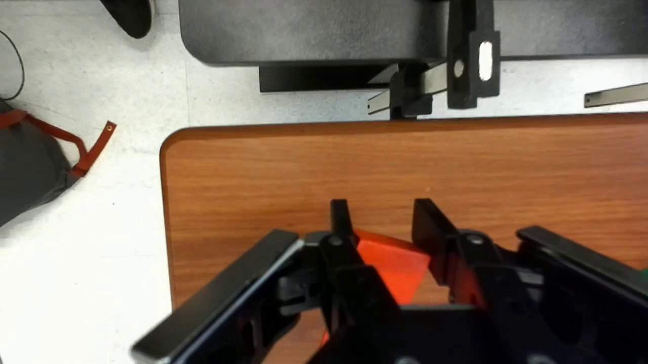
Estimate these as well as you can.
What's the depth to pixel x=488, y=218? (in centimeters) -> 23.6 centimeters
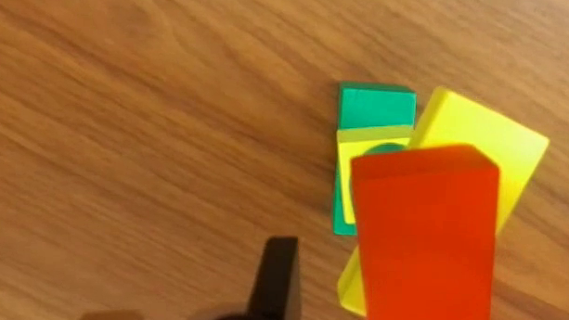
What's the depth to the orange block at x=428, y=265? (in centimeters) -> 13.9 centimeters
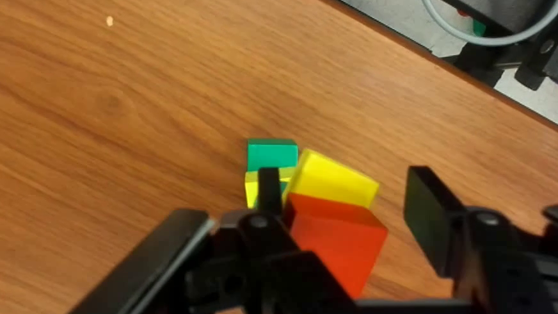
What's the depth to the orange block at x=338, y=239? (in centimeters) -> 15.0 centimeters
